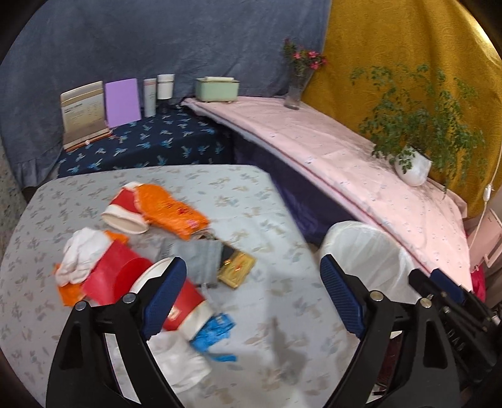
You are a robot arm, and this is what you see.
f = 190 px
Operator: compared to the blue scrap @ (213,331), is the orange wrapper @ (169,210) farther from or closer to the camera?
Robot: Farther
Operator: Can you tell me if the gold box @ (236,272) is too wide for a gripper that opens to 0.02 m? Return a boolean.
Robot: True
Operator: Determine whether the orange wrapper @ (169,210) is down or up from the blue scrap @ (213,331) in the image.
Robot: Up
